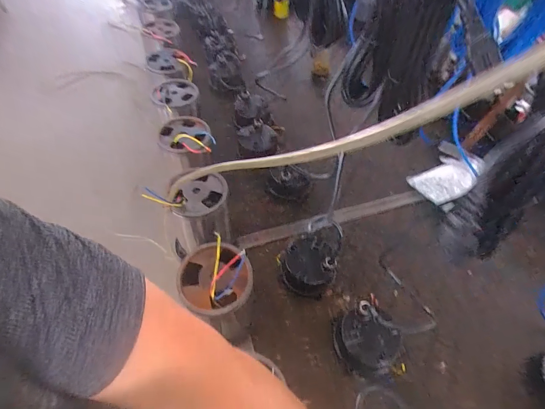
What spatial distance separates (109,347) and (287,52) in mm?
937

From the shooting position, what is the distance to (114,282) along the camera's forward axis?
9.50 inches

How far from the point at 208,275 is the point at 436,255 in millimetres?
539

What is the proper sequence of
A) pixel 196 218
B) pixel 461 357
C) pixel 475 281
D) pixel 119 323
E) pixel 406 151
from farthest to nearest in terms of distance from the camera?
pixel 406 151, pixel 475 281, pixel 461 357, pixel 196 218, pixel 119 323

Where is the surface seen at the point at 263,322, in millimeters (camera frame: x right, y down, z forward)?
(-20, 246, 645)

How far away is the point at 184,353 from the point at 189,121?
0.545m

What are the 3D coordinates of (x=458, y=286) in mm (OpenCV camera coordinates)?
(420, 184, 695)

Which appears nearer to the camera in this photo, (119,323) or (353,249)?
(119,323)

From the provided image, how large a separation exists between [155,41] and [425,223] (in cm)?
91.1

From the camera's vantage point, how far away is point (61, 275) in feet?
0.692

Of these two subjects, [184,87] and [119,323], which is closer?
[119,323]

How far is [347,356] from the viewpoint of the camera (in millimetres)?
592

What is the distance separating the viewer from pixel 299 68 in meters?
1.056

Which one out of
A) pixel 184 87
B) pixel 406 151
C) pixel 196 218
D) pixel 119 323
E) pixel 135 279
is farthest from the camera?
pixel 406 151

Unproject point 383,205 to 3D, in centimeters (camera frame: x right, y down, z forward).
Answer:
(29.7, 0.3, 82.0)

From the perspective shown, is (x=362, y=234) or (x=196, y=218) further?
(x=362, y=234)

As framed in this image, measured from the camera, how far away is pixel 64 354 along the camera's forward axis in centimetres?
20.5

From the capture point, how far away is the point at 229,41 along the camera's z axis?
106.3cm

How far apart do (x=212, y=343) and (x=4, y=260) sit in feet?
0.537

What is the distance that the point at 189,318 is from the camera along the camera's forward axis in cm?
27.4

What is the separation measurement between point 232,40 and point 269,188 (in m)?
0.581

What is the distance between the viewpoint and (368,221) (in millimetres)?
801

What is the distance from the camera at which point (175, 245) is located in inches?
27.21
